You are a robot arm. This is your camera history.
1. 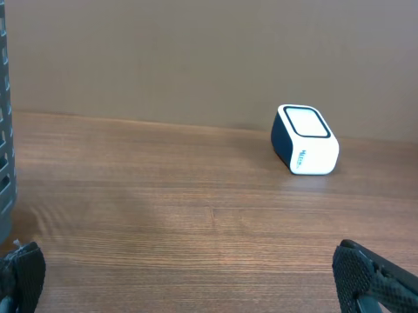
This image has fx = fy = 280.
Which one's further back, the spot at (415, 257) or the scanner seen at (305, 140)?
scanner seen at (305, 140)
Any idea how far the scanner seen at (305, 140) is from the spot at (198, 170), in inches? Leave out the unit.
7.4
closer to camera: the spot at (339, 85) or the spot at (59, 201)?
spot at (59, 201)
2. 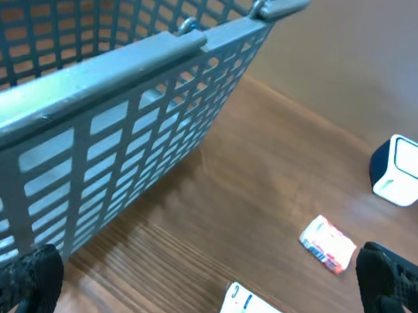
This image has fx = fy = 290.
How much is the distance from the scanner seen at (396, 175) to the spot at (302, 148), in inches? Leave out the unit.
7.2
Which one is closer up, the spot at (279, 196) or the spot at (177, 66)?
spot at (177, 66)
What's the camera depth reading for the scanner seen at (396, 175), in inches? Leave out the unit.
21.6
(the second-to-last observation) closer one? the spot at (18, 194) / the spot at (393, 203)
spot at (18, 194)
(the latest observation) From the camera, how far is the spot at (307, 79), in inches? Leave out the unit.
26.8
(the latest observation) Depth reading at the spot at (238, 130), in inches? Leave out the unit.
22.6
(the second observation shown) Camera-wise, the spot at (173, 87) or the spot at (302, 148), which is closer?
spot at (173, 87)
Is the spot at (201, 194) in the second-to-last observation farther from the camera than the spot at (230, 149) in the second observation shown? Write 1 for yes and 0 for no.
0
